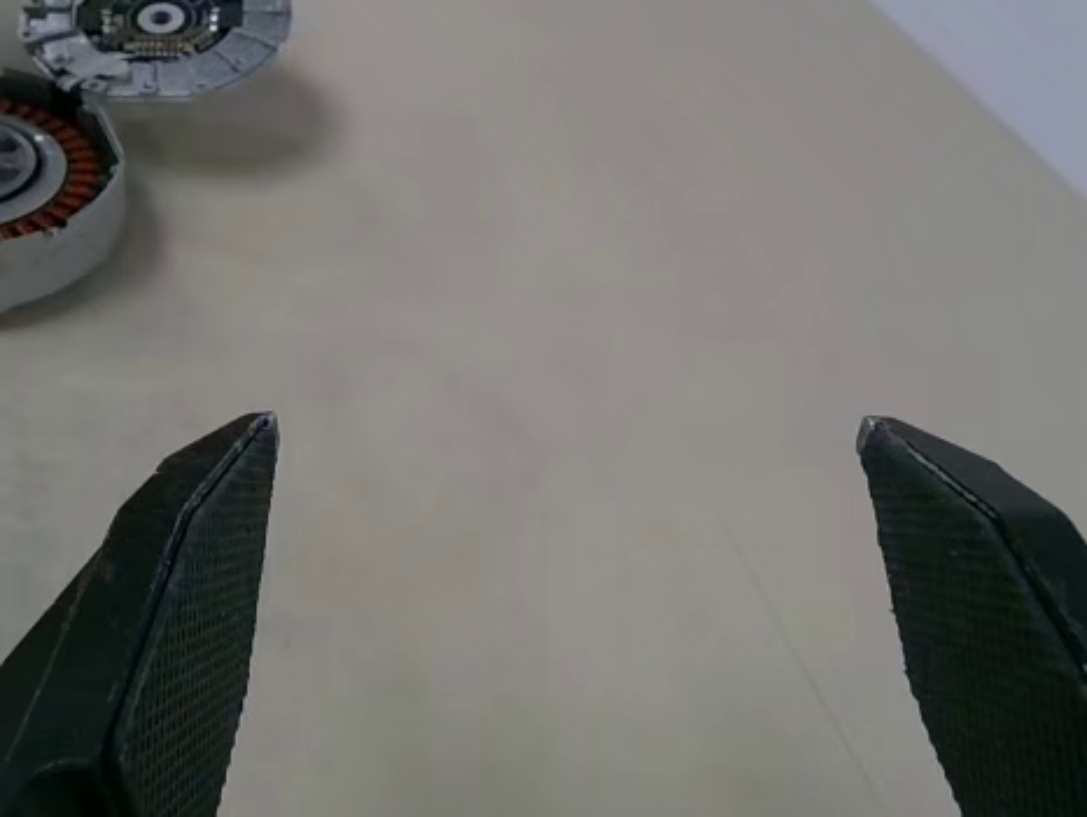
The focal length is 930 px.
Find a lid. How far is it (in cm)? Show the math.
Pixel: (145, 10)
Edges: (27, 10), (290, 17)
Apparent size = √((290 - 27)² + (17 - 10)²) = 263 px
True size ≈ 8.2 cm
Distance from the camera = focal length × true size / apparent size = 930 × 8.2 / 263 = 29.0 cm
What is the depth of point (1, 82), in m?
0.278
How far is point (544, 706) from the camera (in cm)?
19.9
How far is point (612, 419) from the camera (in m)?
0.268
